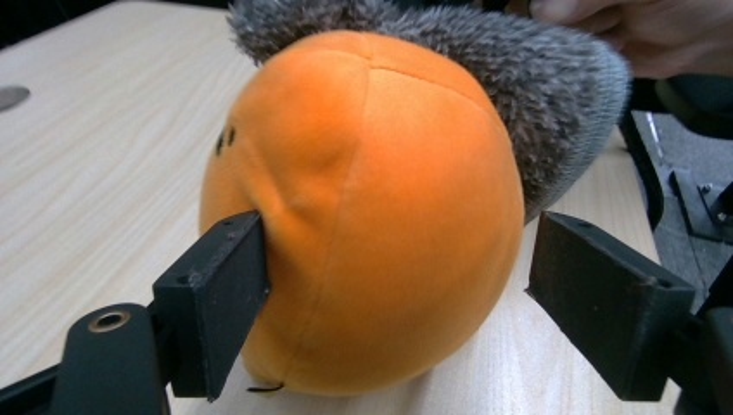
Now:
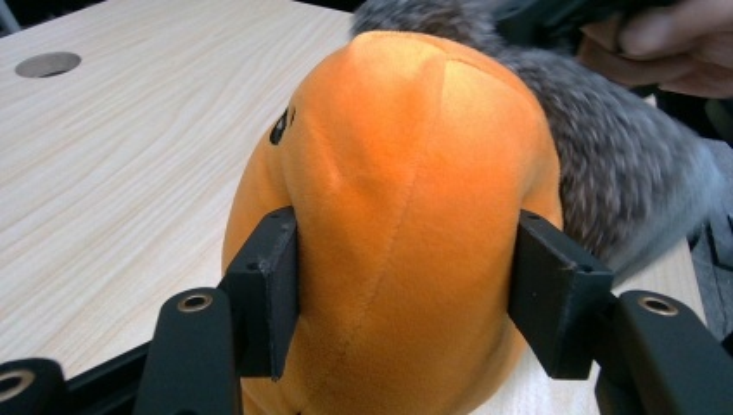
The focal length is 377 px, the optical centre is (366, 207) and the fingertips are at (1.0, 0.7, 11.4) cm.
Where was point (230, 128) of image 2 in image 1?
[190, 150]
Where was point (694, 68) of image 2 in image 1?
[626, 46]
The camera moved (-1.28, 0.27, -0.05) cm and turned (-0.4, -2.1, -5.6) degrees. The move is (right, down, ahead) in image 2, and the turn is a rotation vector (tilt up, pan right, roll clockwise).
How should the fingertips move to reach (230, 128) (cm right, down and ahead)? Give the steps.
In image 1: (190, 150)
Lens distortion: small, but the parallax is too slight for a reliable depth
Depth ≈ 28.2 cm
Right of the camera = (x − centre x) × depth / focal length = (230 − 366) × 28.2 / 377 = -10.2 cm
Down from the camera = (y − centre y) × depth / focal length = (128 − 207) × 28.2 / 377 = -5.9 cm
Offset = (right, down, depth) − fingertips = (-10.2, -5.9, 28.2) − (1.0, 0.7, 11.4) = (-11.2, -6.6, 16.8) cm
Between the fingers? no
